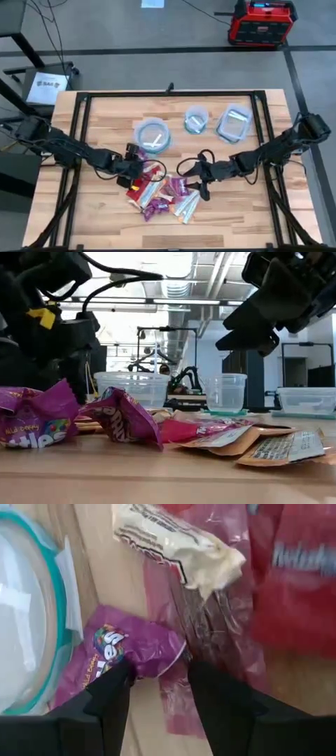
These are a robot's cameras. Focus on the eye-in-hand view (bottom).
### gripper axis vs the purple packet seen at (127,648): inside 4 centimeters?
yes

